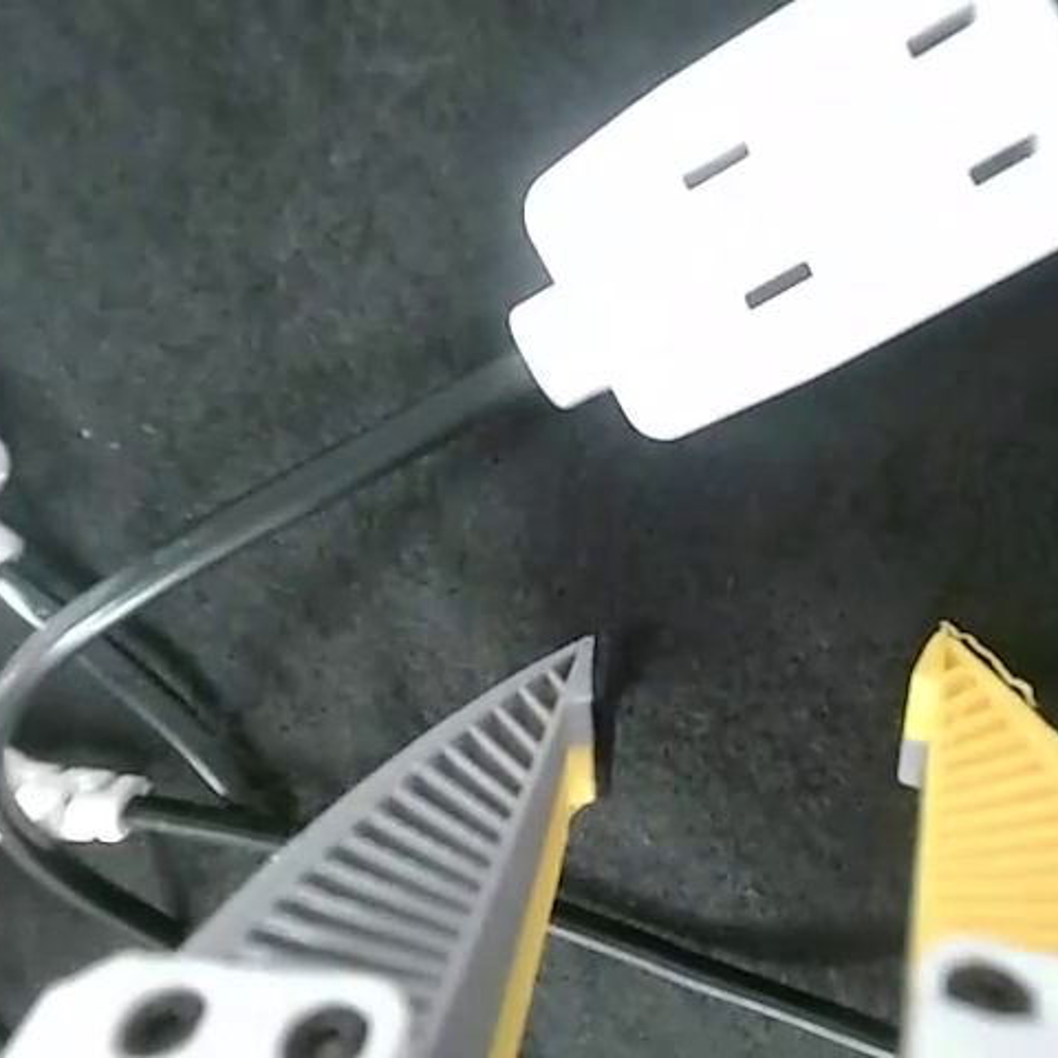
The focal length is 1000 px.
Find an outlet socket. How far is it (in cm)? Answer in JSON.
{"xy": [818, 210], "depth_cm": 9.3}
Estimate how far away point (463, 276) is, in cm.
12.0
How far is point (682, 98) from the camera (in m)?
0.09
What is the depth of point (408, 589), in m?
0.13
